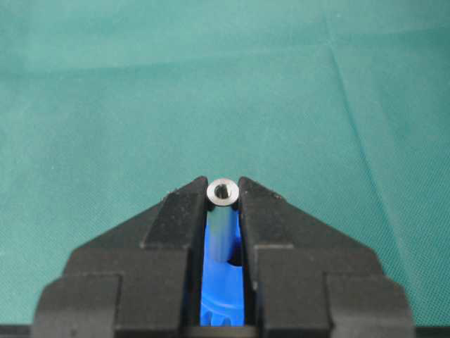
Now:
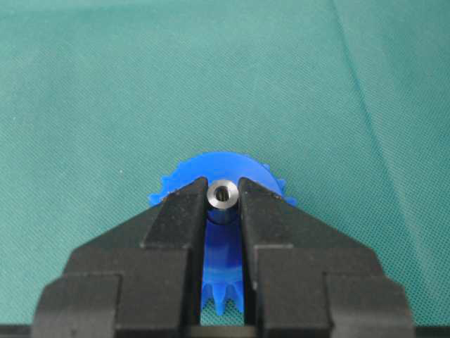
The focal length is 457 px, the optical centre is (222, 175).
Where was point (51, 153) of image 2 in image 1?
[86, 199]
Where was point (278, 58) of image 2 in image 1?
[285, 112]
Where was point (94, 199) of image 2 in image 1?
hidden
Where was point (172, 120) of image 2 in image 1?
[192, 168]
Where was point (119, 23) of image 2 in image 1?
[144, 81]
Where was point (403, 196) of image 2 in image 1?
[399, 237]
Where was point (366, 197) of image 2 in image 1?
[366, 238]
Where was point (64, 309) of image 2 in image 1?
on the gripper
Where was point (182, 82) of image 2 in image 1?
[200, 134]
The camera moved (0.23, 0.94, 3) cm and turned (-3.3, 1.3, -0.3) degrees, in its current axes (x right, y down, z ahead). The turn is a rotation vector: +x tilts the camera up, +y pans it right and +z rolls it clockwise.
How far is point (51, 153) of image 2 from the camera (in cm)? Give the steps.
In image 1: (86, 199)
Lens distortion: small
With the camera's turn undone = (86, 199) rotated by (3.3, -1.3, 0.3) degrees = (75, 172)
Shift in x = 75 - 51 = 24 px
Pixels from centre = 75 - 222 = -147 px
Depth = (focal length * move right - pixels from centre * move ahead) / shift = (457 * 0.23 - (-147) * 3) / 24 = (105.11 - (-441)) / 24 = 546.11 / 24 = 22.8 cm
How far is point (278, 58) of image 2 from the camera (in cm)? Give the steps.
In image 1: (285, 112)
Lens distortion: small
With the camera's turn undone = (285, 112) rotated by (3.3, -1.3, 0.3) degrees = (275, 85)
Shift in y = 85 - 58 = 27 px
Pixels from centre = 85 - 175 = -90 px
Depth = (focal length * move down - pixels from centre * move ahead) / shift = (457 * 0.94 - (-90) * 3) / 27 = (429.58 - (-270)) / 27 = 699.58 / 27 = 25.9 cm
